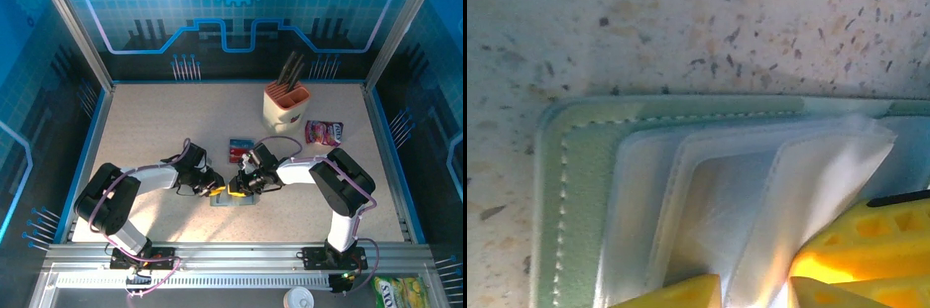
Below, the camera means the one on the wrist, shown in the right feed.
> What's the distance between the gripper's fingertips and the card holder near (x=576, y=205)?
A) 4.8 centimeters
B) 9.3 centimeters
A) 4.8 centimeters
